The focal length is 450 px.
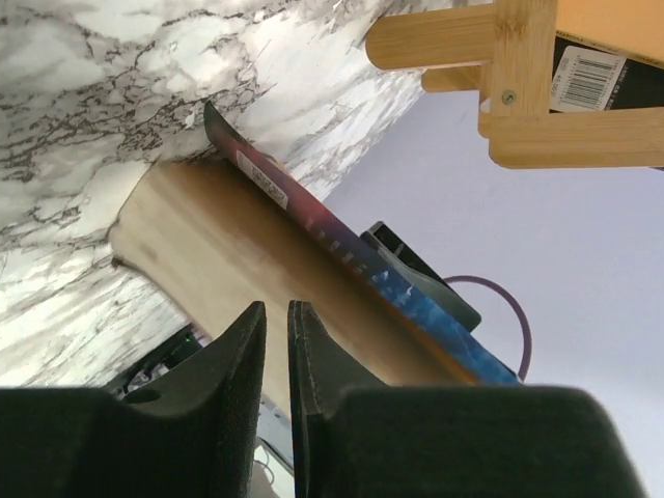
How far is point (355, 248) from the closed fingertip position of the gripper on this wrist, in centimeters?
4.6

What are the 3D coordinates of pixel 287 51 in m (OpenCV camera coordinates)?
(-0.020, -0.087, 0.198)

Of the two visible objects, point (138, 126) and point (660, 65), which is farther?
point (660, 65)

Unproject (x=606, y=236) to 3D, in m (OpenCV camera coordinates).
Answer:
(0.454, -0.021, 0.777)

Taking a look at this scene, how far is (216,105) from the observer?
0.599 ft

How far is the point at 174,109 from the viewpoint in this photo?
159 mm

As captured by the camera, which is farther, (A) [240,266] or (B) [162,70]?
(A) [240,266]

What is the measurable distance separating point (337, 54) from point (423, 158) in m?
0.588

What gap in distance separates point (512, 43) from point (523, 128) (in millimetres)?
45

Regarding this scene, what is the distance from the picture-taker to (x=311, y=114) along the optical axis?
0.313m

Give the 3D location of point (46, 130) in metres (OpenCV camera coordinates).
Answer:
(-0.076, -0.031, 0.113)

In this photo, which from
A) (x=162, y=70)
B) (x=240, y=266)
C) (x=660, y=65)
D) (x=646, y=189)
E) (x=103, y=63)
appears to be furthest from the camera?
(x=646, y=189)

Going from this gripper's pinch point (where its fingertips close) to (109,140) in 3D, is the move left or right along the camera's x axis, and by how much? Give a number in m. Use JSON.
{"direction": "left", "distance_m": 0.054}

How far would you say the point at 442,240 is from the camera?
84.8 centimetres

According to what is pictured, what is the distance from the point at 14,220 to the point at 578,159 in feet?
0.873

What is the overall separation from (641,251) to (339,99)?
0.669 metres

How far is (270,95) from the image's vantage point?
0.731ft

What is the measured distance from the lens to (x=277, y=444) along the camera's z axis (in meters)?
0.628

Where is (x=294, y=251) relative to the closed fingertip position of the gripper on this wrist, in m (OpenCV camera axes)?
(0.002, -0.019, 0.038)

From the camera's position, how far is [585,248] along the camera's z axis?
2.591 feet

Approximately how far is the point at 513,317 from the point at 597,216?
0.223 metres

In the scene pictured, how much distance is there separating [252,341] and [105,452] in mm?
79

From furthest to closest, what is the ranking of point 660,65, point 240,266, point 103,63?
point 660,65
point 240,266
point 103,63

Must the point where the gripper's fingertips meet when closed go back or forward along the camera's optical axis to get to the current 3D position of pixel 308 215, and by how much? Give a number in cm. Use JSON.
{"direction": "forward", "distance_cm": 3.4}

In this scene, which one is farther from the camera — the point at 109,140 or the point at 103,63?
the point at 109,140

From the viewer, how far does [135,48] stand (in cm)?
11.7

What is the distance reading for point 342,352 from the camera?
0.098m
